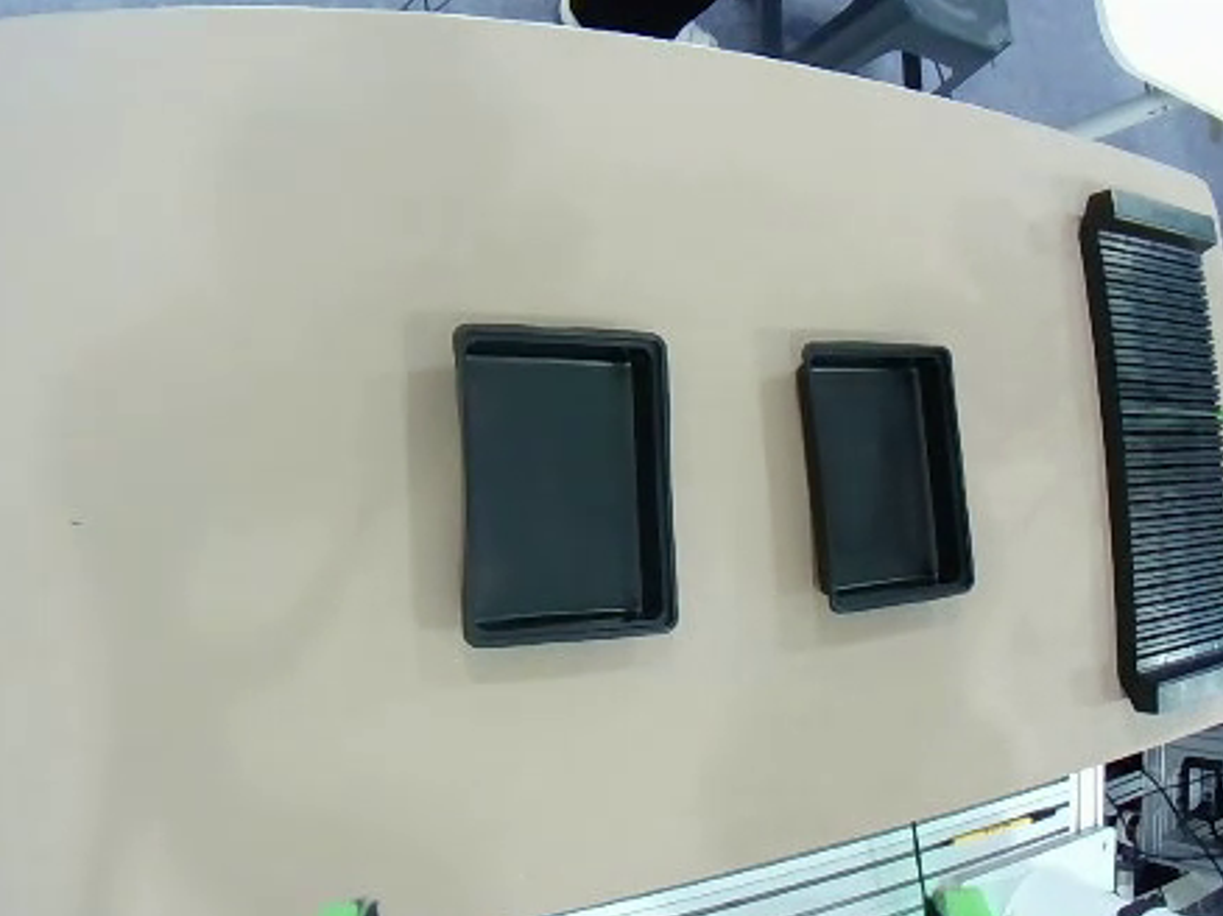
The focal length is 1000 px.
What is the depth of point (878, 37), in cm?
141.4
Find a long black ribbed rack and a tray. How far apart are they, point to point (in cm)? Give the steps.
Long black ribbed rack: pixel (1185, 657), depth ≈ 88.1 cm
Tray: pixel (880, 406), depth ≈ 73.7 cm
Offset across the image ≈ 39.7 cm
Depth offset = 88.1 − 73.7 = 14.4 cm
Total distance = √(offset across the image² + depth offset²) = √(39.7² + 14.4²) = 42.2 cm
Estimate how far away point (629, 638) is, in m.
0.652
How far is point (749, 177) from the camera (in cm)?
68.0
